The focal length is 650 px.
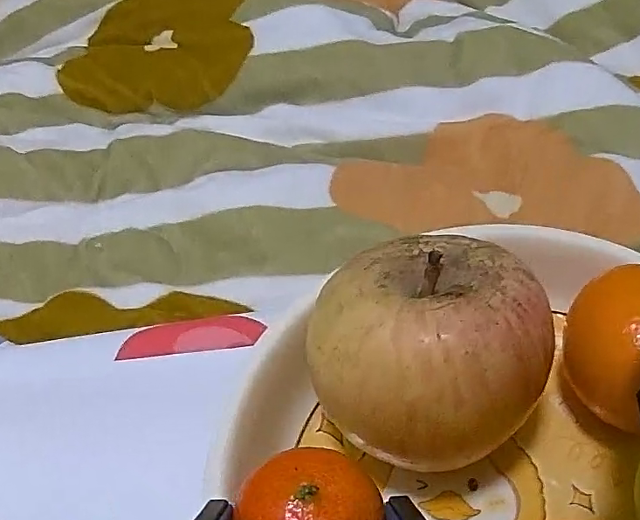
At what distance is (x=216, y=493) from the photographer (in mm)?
167

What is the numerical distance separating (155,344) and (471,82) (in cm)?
51.2

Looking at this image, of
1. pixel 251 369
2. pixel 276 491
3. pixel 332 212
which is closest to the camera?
pixel 276 491

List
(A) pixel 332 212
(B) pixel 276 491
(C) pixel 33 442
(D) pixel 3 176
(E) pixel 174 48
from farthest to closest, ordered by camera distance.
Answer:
(E) pixel 174 48, (D) pixel 3 176, (A) pixel 332 212, (C) pixel 33 442, (B) pixel 276 491

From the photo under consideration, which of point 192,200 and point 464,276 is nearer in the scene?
point 464,276

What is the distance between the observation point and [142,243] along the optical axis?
1.864ft

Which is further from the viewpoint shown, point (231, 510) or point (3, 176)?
point (3, 176)

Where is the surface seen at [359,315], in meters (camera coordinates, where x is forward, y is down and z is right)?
(0.173, 0.015, 0.010)

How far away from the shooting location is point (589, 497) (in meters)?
0.188

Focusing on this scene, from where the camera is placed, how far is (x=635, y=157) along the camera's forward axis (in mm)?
583

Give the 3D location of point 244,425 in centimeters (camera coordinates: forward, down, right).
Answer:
(18.6, 4.8, -2.2)

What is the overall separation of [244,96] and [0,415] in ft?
1.704

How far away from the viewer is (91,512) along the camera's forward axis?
0.656 feet

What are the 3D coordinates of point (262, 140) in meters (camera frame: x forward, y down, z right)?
(0.651, -0.122, -0.057)

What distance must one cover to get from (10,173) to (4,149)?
0.130ft

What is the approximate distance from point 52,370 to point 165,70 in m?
0.561

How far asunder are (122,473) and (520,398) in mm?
136

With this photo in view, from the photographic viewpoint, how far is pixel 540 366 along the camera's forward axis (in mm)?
171

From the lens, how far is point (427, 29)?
2.467 ft

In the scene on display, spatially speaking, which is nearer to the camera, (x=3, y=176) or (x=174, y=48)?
(x=3, y=176)

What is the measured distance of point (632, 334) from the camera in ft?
0.603

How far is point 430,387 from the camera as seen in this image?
162mm

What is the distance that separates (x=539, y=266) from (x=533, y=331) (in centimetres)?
7.3
